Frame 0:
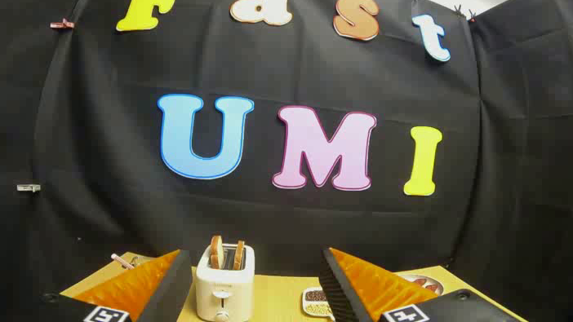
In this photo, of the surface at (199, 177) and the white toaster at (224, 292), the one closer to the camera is the white toaster at (224, 292).
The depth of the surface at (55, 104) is 70 centimeters.
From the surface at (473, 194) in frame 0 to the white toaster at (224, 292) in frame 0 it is 118 centimeters.
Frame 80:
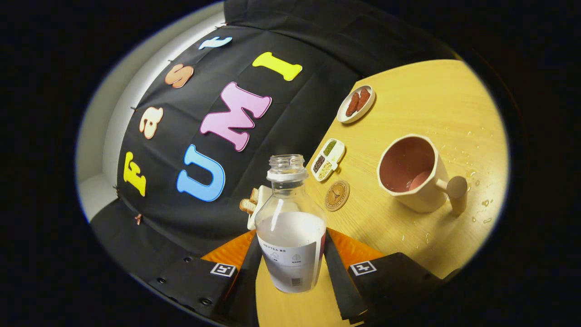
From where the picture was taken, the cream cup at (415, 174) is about 17 centimeters away.
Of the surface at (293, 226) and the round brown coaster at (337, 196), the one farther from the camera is the round brown coaster at (337, 196).
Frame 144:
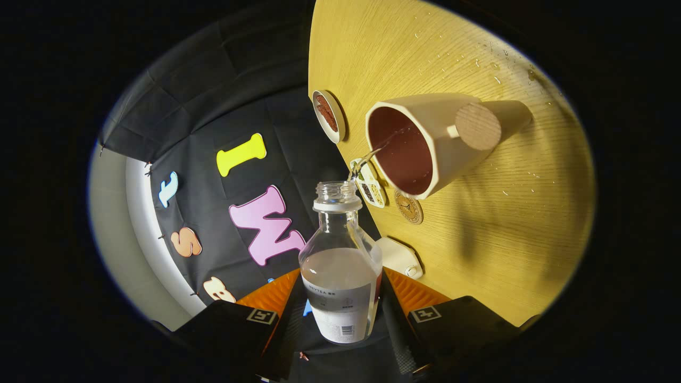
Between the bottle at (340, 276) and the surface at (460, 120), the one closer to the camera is the surface at (460, 120).
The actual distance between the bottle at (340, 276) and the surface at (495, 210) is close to 19 centimeters.
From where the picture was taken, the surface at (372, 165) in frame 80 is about 32 centimeters away.
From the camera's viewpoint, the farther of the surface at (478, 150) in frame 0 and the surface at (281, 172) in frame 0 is the surface at (478, 150) in frame 0.
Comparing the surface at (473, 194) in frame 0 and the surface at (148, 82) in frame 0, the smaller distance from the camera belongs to the surface at (148, 82) in frame 0.
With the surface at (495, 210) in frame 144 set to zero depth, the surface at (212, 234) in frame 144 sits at 56 centimeters.
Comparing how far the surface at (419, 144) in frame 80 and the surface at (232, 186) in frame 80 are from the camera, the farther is the surface at (232, 186) in frame 80.
